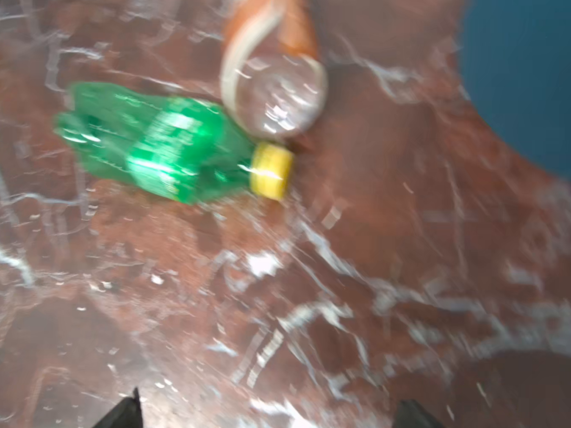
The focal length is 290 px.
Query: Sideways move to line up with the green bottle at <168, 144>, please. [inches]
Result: It's 2.2 in to the left.
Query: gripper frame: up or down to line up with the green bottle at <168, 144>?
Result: It's up.
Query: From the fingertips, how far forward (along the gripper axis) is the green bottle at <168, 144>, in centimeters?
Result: Still 12.2 cm.
